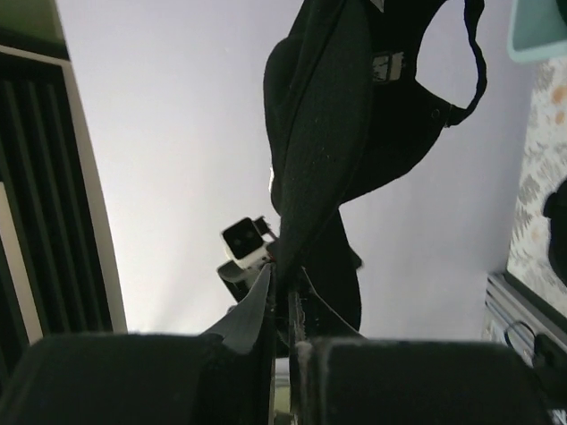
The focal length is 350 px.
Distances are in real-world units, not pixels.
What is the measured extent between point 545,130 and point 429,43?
10.46 inches

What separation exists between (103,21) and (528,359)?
1096 millimetres

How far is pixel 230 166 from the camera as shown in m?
0.803

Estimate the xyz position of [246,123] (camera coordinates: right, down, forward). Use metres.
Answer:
(-0.081, -0.194, 0.770)

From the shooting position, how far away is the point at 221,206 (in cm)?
83.4

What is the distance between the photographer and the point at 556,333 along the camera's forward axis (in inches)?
22.40

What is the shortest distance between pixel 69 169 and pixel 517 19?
8.431 feet

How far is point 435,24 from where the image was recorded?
2.202 ft

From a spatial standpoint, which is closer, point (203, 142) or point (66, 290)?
point (203, 142)

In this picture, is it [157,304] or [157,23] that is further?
[157,304]

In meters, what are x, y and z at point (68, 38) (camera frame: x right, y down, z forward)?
(-0.470, -0.381, 0.764)

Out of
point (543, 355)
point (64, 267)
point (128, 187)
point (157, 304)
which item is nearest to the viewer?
point (543, 355)

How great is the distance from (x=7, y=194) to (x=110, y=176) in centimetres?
151.6

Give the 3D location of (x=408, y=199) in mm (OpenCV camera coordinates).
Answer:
(277, -28, 774)

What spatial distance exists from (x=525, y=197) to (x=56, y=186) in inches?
100.41

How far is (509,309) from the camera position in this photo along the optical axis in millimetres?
717

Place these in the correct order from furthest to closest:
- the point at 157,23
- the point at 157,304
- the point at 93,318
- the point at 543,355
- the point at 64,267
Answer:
the point at 93,318
the point at 64,267
the point at 157,304
the point at 157,23
the point at 543,355

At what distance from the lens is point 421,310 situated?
2.782 ft

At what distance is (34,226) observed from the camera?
2.108m

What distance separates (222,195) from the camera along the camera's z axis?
82.6 cm

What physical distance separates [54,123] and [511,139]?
2.434 metres

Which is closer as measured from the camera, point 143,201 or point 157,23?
point 157,23

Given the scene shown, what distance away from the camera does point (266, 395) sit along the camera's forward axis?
0.061 meters
